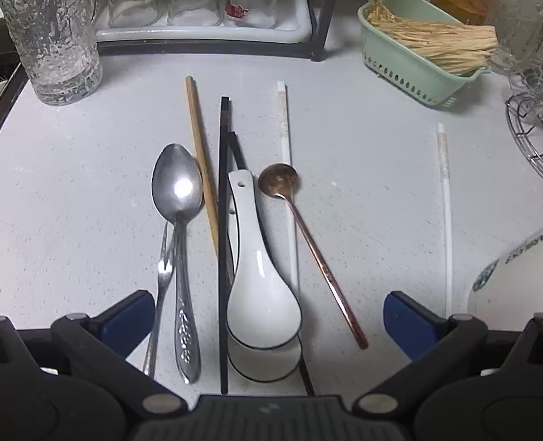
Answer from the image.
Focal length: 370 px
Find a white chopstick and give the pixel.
column 284, row 132
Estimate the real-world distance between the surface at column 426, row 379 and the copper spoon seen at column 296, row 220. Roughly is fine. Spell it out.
twenty-one centimetres
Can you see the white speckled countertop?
yes
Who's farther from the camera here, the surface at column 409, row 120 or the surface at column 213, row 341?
the surface at column 409, row 120
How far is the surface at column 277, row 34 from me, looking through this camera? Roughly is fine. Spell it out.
thirty-five centimetres
